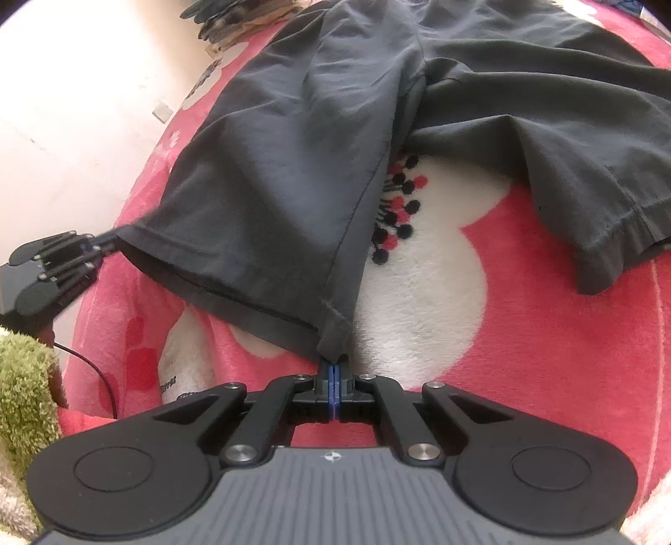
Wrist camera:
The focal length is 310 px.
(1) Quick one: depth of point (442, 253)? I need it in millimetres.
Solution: 173 mm or so.
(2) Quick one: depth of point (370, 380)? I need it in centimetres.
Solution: Somewhere near 9.8 cm.
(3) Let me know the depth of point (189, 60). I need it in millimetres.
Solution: It's roughly 1096 mm from the lens.
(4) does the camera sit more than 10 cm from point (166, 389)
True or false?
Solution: true
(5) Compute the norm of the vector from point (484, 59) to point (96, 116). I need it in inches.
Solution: About 52.5 in apart.
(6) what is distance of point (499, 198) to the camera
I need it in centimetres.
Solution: I'd estimate 16.5 cm.
